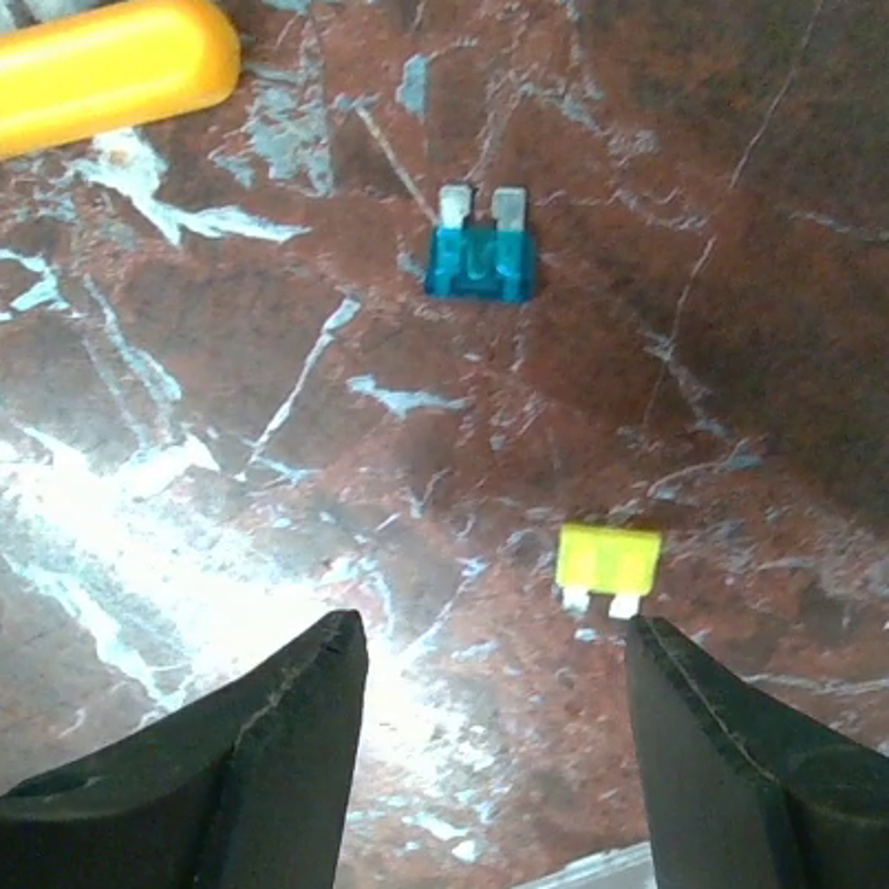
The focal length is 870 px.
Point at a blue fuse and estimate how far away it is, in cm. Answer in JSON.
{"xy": [482, 254], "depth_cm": 14.9}
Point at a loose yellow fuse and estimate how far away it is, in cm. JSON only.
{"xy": [607, 563], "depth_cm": 16.7}
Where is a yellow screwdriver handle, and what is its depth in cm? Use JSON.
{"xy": [31, 84], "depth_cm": 13.5}
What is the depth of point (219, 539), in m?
0.177
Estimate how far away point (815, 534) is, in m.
0.163
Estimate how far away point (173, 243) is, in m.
0.157
